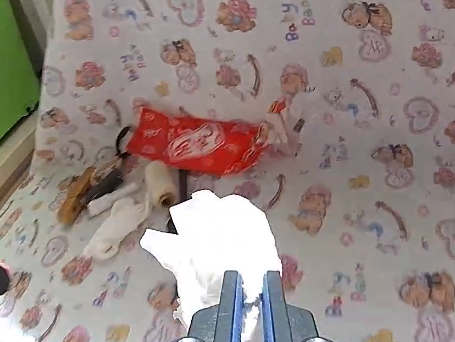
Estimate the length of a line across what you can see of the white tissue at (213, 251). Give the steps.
Physical span ≈ 4.7 cm
Edge pixels: (173, 272), (269, 224)
Span in the image = √((269 - 173)² + (272 - 224)²) = 107 px
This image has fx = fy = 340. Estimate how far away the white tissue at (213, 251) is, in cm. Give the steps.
Depth = focal length × physical span / span in the image = 340 × 4.7 / 107 = 14.9 cm
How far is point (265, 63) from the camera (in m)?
0.261
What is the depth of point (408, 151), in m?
0.272
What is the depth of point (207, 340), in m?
0.081
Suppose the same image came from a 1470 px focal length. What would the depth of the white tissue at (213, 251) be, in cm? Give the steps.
Depth = focal length × physical span / span in the image = 1470 × 4.7 / 107 = 64.6 cm
